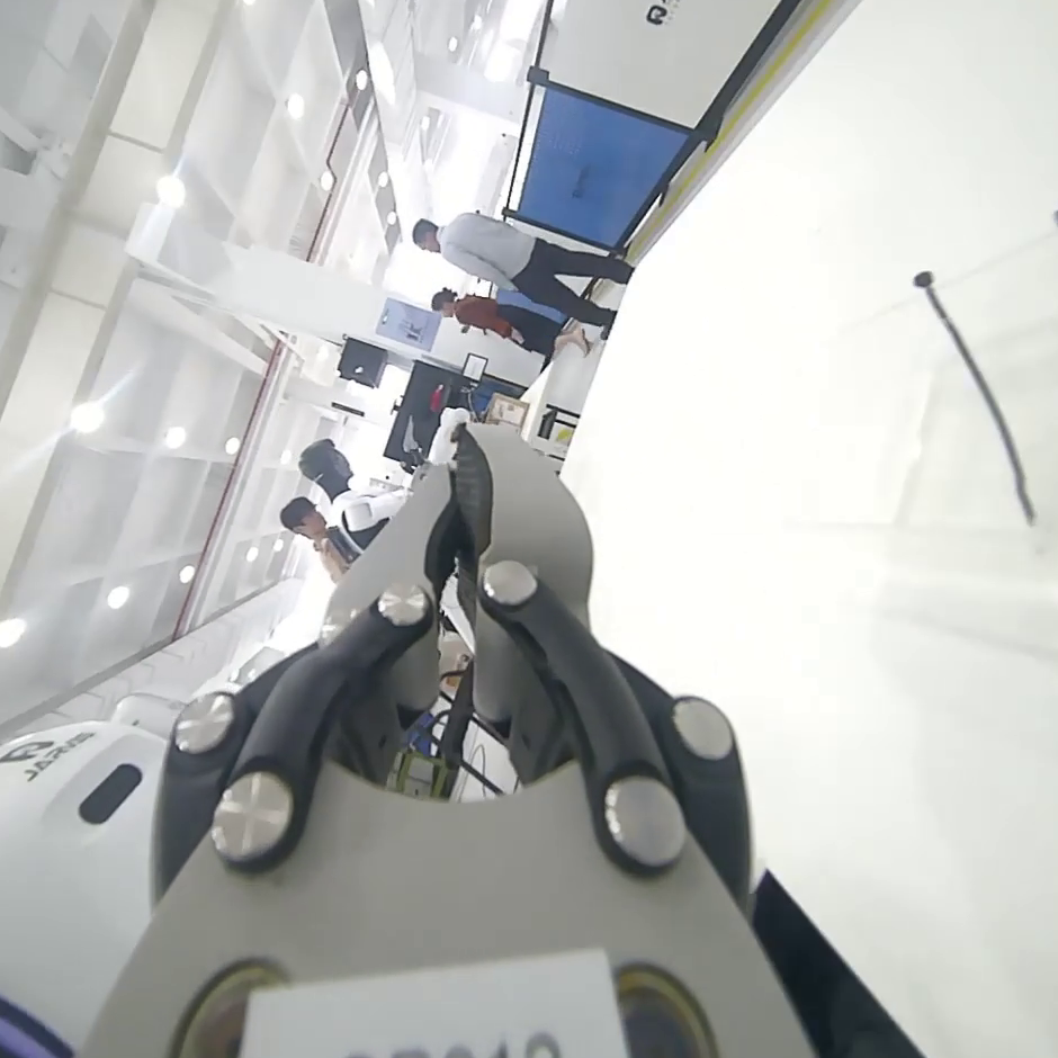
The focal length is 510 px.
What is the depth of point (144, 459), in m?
4.218
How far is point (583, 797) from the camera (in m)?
0.061
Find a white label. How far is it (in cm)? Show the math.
Pixel: (511, 1023)
Edge pixels: (245, 1020), (619, 1020)
Span in the image = 619 − 245 = 374 px
Real span ≈ 3.3 cm
Depth = focal length × real span ÷ span in the image = 510 × 3.3 ÷ 374 = 4.5 cm
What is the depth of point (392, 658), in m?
0.077
